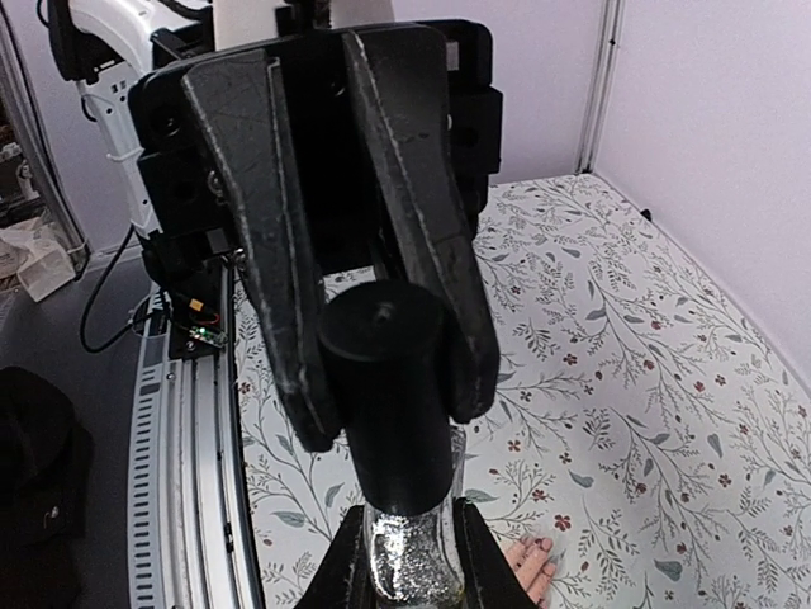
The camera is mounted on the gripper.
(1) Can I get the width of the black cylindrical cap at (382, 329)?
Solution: It's about 12 millimeters across.
